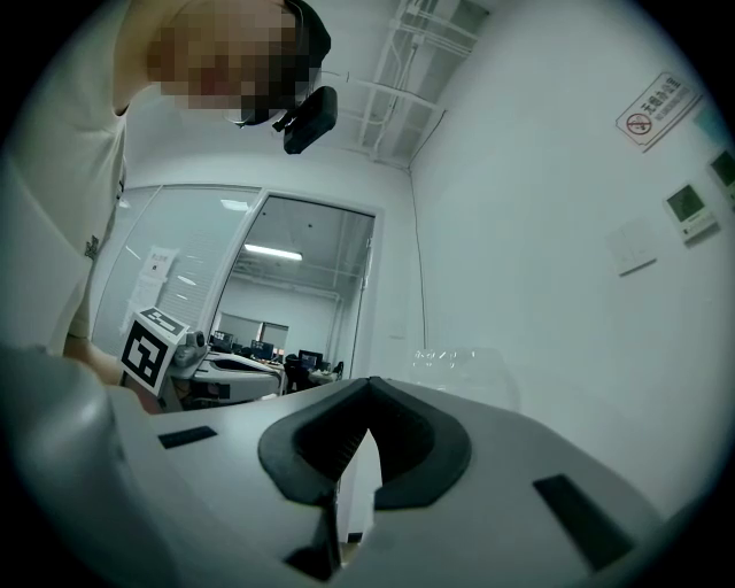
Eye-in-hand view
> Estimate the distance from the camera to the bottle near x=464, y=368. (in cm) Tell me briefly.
Approximately 31 centimetres.
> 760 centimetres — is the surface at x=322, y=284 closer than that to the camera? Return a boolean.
True
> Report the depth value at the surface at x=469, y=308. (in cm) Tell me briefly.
58 centimetres.
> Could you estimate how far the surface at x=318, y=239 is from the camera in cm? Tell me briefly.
Roughly 354 centimetres from the viewpoint.
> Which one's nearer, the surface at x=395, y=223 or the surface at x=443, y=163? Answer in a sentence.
It looks like the surface at x=443, y=163 is nearer.
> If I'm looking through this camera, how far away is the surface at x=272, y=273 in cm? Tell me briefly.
Around 447 centimetres.
